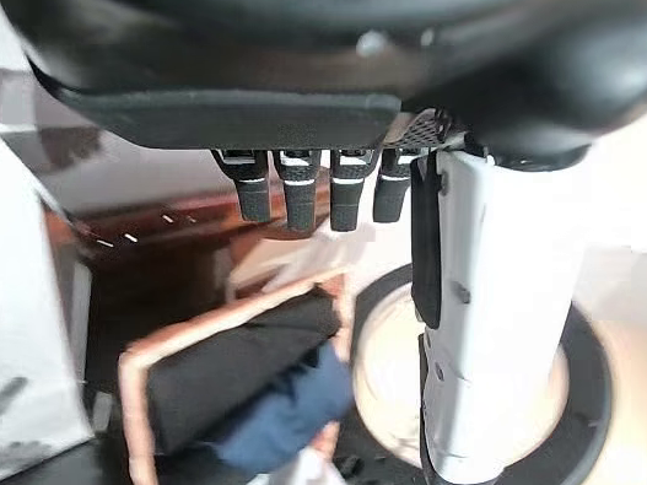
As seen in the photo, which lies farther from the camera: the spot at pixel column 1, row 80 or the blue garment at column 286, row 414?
the spot at pixel column 1, row 80
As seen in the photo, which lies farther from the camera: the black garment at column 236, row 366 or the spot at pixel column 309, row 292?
the spot at pixel column 309, row 292
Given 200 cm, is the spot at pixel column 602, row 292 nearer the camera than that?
yes
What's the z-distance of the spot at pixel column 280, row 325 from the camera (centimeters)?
38.1 cm
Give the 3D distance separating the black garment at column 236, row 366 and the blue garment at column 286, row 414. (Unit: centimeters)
7.7 cm
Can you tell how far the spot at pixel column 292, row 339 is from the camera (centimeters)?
39.3 cm
